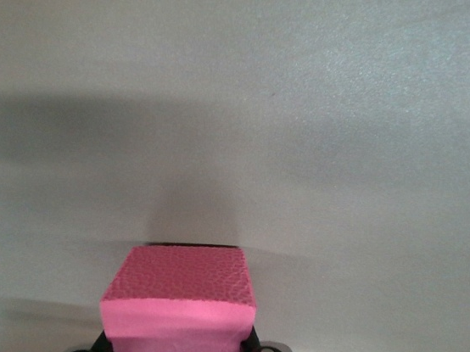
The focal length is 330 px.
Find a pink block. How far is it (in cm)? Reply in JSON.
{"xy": [177, 305], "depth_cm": 12.3}
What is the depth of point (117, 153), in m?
0.17
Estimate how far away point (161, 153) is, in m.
0.17
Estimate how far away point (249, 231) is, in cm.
17.9
